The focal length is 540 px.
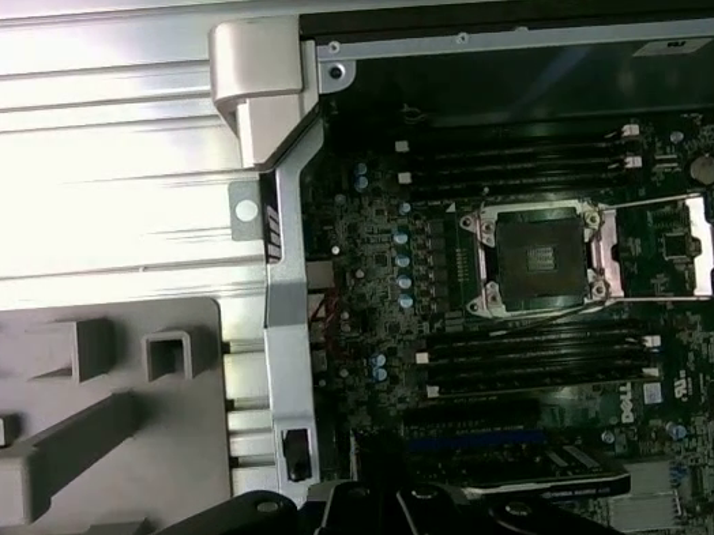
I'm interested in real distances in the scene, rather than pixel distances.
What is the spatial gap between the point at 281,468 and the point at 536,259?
22.8 centimetres

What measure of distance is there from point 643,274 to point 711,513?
16.5 centimetres

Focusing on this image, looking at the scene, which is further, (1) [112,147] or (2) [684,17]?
(1) [112,147]

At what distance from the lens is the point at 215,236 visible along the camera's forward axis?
1.215 feet

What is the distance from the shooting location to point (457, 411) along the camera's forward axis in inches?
14.01

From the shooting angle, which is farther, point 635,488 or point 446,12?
point 635,488

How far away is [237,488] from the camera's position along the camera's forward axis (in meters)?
0.367

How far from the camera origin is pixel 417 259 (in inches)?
14.02

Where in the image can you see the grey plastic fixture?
(83,399)

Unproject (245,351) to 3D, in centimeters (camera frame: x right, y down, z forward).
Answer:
(-7.6, 5.8, 36.9)

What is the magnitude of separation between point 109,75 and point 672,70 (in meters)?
0.350

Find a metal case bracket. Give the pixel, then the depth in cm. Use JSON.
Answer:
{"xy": [262, 80], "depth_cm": 20.5}

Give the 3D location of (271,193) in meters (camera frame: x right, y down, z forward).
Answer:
(-0.035, -0.030, 0.220)

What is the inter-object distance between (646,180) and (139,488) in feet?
1.313

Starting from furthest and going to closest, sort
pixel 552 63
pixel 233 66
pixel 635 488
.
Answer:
1. pixel 635 488
2. pixel 552 63
3. pixel 233 66

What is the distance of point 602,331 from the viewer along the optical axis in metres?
0.359

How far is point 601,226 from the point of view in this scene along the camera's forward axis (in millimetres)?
354

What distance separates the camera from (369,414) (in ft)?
1.164

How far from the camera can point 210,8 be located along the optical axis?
372mm
